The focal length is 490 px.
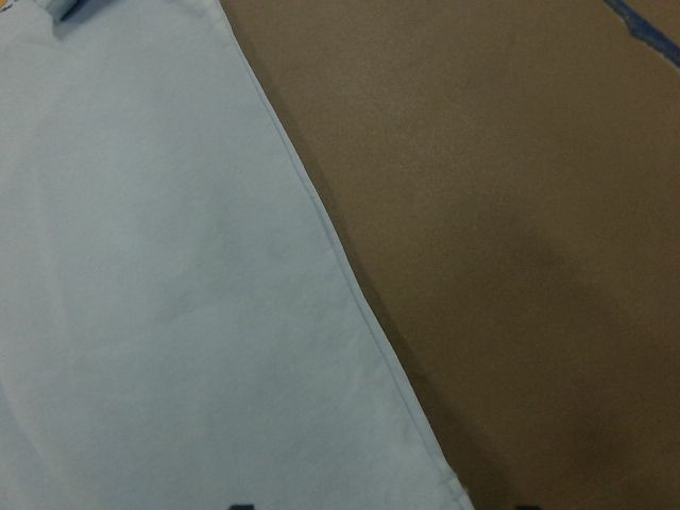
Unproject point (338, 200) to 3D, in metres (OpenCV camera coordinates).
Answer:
(-0.001, -0.026, 0.236)

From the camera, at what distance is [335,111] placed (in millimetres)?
256

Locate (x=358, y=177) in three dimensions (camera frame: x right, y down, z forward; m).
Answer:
(0.008, -0.036, 0.237)

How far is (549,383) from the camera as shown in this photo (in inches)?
7.18

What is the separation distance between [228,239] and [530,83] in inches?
6.39

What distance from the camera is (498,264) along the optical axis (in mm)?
204

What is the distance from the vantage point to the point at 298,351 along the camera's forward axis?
212mm

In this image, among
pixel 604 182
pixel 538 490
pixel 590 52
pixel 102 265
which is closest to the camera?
pixel 538 490

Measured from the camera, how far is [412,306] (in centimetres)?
20.7

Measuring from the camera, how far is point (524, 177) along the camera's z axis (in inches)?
8.44

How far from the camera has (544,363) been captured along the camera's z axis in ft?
0.608

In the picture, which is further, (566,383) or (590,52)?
(590,52)

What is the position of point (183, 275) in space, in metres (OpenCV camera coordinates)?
(-0.078, 0.011, 0.242)

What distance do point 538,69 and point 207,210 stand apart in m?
0.175

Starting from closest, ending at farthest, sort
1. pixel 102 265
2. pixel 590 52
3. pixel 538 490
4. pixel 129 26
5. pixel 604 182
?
pixel 538 490, pixel 604 182, pixel 590 52, pixel 102 265, pixel 129 26

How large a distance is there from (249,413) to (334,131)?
14.2 centimetres

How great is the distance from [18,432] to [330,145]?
0.207 metres

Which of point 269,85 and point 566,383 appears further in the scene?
point 269,85

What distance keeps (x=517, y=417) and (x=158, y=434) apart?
5.92 inches

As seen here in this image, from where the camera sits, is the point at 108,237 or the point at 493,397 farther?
the point at 108,237

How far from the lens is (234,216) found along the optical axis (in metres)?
0.247

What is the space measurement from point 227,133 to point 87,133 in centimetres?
9.8

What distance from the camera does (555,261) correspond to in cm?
19.8
